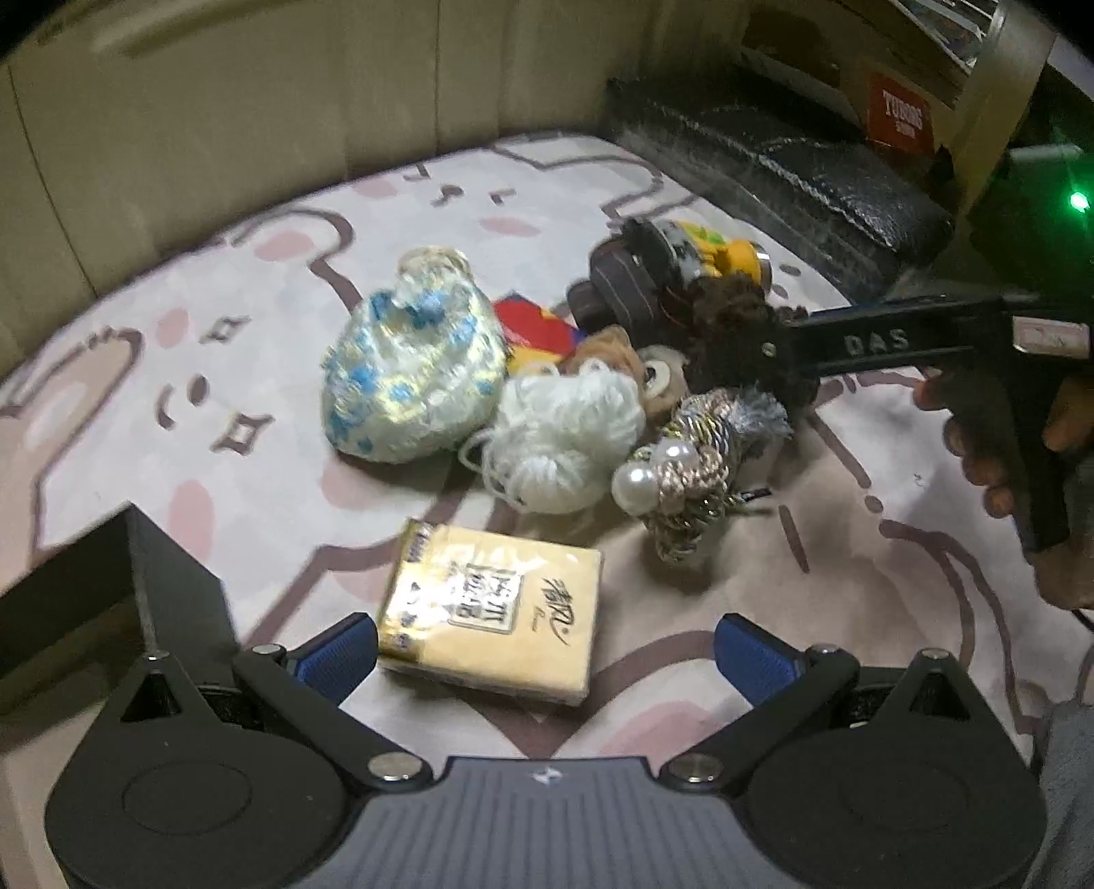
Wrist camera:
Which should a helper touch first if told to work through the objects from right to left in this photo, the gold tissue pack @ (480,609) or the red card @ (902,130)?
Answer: the red card
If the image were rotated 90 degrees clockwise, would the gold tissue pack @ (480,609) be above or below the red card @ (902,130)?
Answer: above
